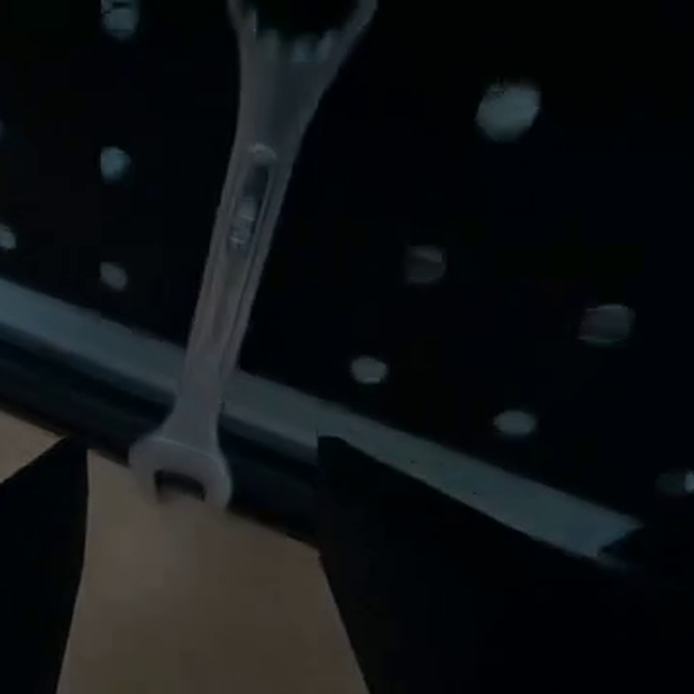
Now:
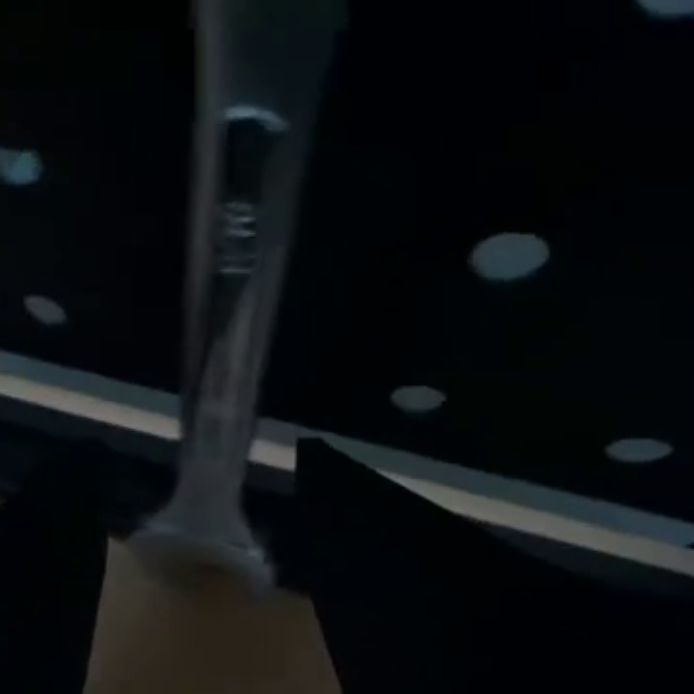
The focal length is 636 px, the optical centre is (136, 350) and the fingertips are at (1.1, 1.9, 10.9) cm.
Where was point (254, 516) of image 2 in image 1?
[223, 444]
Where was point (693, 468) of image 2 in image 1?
[551, 441]
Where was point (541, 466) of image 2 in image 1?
[450, 433]
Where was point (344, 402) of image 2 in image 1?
[306, 366]
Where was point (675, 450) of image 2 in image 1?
[539, 426]
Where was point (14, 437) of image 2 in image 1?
[62, 377]
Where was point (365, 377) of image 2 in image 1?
[324, 348]
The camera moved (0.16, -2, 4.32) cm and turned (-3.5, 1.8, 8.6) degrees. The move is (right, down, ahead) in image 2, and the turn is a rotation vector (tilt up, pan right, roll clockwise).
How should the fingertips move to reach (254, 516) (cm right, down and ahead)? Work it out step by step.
In image 1: (223, 444)
Lens distortion: small
Without the rotation = (223, 444) rotated by (3.5, -1.8, -8.6) degrees = (212, 392)
Parallax in y = 392 − 516 = -124 px
Pixels from centre = 392 − 350 = 42 px
Depth = (focal length × move down − pixels from centre × move ahead) / parallax = (636 × (-2) − 42 × 4.32) / (-124) = (-1272 − 181.44) / (-124) = -1453.44 / (-124) = 11.7 cm
Right of the camera = (x − centre x) × depth / focal length = (254 − 136) × 11.7 / 636 = 2.2 cm
Down from the camera = (y − centre y) × depth / focal length = (516 − 350) × 11.7 / 636 = 3.1 cm
Offset = (right, down, depth) − fingertips = (2.2, 3.1, 11.7) − (1.1, 1.9, 10.9) = (1.1, 1.2, 0.8) cm
Between the fingers? maybe
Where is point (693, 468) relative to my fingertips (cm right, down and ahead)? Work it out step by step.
In image 1: (551, 441)
Lens distortion: small
Without the rotation = (551, 441) rotated by (3.5, -1.8, -8.6) degrees = (527, 340)
Parallax in x = 527 − 693 = -166 px
Pixels from centre = 527 − 136 = 391 px
Depth = (focal length × move right − pixels from centre × move ahead) / parallax = (636 × 0.16 − 391 × 4.32) / (-166) = (101.76 − 1689.12) / (-166) = -1587.36 / (-166) = 9.6 cm
Right of the camera = (x − centre x) × depth / focal length = (693 − 136) × 9.6 / 636 = 8.4 cm
Down from the camera = (y − centre y) × depth / focal length = (468 − 350) × 9.6 / 636 = 1.8 cm
Offset = (right, down, depth) − fingertips = (8.4, 1.8, 9.6) − (1.1, 1.9, 10.9) = (7.3, -0.1, -1.3) cm
Between the fingers? no
